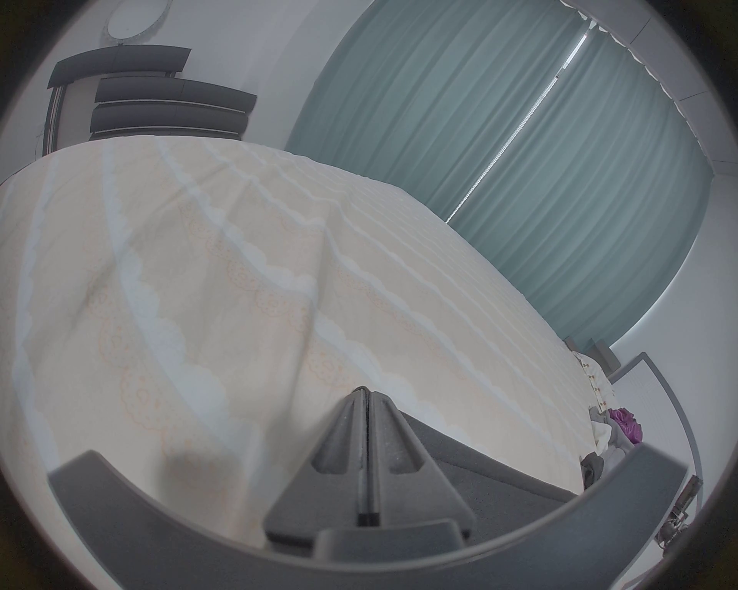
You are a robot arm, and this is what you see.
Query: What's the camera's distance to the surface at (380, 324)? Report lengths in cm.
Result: 14 centimeters.
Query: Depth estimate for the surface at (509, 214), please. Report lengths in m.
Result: The surface at (509, 214) sits about 1.06 meters away.
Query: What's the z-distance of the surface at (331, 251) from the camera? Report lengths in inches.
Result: The camera is 7 inches from the surface at (331, 251).
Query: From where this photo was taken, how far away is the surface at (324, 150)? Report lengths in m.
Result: Around 1.48 meters.
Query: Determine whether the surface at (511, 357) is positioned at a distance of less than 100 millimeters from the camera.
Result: No.
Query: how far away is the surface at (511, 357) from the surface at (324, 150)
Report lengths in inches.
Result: roughly 75 inches
